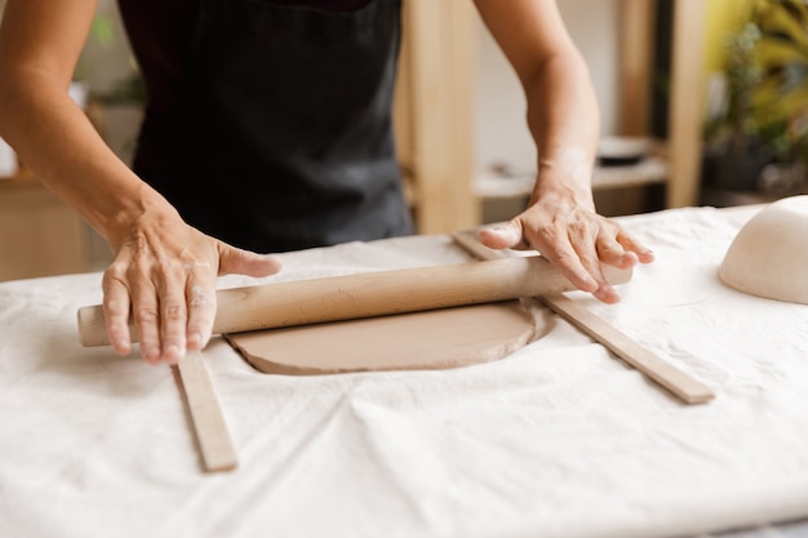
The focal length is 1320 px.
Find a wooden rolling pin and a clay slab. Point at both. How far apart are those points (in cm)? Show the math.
Wooden rolling pin: pixel (372, 296), depth: about 103.6 cm
Clay slab: pixel (393, 342), depth: about 99.7 cm
Gap across the image: about 3.8 cm
Depth gap = 103.6 - 99.7 = 3.9 cm
Distance = sqrt(gap across the image^2 + depth gap^2) = sqrt(3.8^2 + 3.9^2) = 5.4 cm
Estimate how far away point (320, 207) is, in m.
1.42
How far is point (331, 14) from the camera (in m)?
1.35
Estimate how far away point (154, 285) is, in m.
0.98
